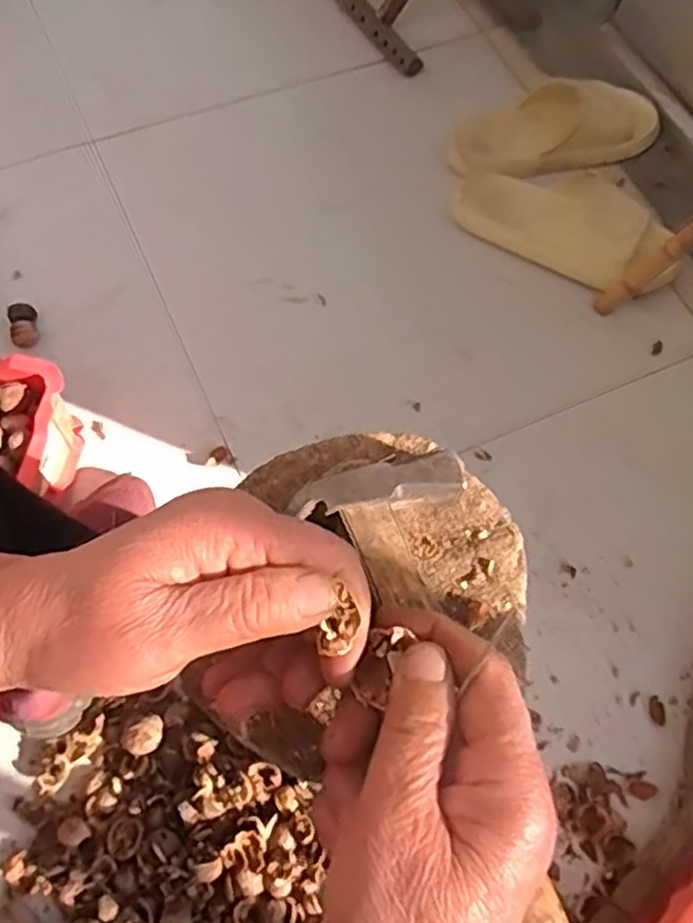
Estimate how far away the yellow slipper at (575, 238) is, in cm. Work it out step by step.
Edges: (462, 179), (638, 257)
Real size across the line of sight ≈ 24.1 cm
Size in the image = √((638 - 462)² + (257 - 179)²) = 193 px
Focal length ≈ 740 px
Distance = focal length × real size / size in the image = 740 × 24.1 / 193 = 92.4 cm
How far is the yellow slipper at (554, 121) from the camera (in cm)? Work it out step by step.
Edges: (449, 142), (657, 111)
Real size across the line of sight ≈ 28.3 cm
Size in the image = √((657 - 449)² + (142 - 111)²) = 210 px
Distance = focal length × real size / size in the image = 740 × 28.3 / 210 = 99.7 cm
